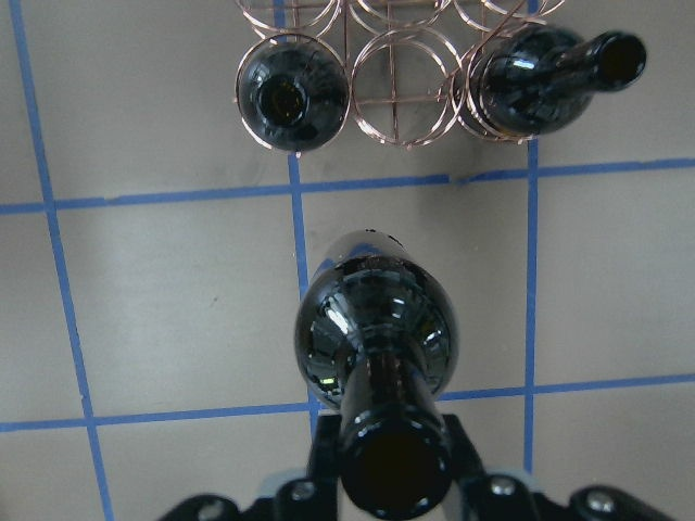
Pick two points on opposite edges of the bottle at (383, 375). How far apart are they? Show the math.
True span ≈ 6.1 cm
Endpoints: (303, 375), (450, 375)
Span in pixels = 450 − 303 = 147 px
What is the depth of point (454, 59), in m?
0.47
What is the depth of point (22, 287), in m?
0.52
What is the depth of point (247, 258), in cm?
51.4
